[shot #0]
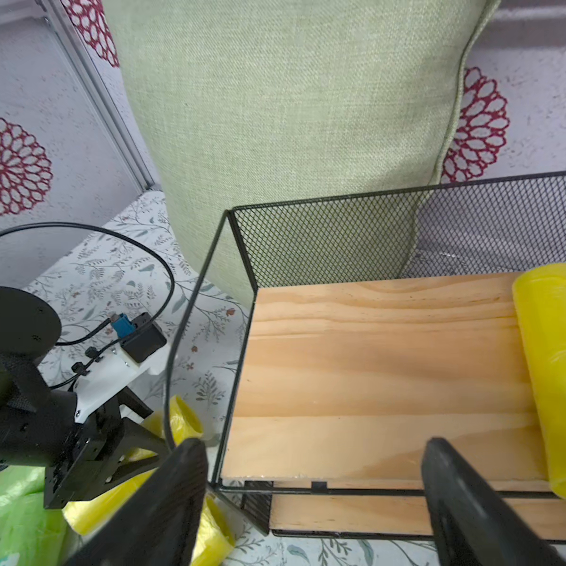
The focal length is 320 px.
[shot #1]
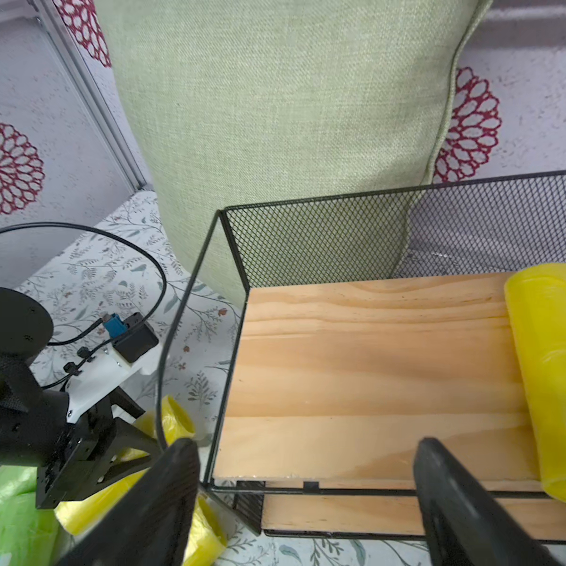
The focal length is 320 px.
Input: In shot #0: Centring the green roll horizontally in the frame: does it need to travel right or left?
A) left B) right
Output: B
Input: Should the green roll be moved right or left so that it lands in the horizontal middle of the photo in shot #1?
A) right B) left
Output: A
